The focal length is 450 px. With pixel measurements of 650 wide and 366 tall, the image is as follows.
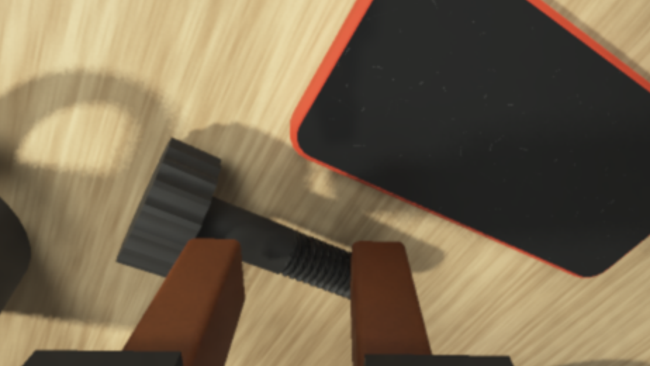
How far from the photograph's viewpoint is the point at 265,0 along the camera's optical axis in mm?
121

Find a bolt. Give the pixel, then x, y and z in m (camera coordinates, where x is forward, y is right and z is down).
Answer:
[258,235], at (0.135, -0.020, 0.016)

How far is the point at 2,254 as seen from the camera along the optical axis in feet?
0.470

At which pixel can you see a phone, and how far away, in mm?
(500, 114), 136 mm

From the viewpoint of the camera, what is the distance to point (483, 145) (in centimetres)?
14.2

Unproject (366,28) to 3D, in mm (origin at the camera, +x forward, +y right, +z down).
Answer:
(118, 11, -40)

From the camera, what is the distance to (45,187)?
14.7cm

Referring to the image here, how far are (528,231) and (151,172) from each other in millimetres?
135

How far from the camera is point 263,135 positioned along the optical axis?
0.143 meters

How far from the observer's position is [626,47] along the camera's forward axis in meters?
0.136

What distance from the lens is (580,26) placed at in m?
0.131

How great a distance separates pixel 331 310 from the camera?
194 mm

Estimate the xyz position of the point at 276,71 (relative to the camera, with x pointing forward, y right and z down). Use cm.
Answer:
(13.1, -1.4, -3.2)
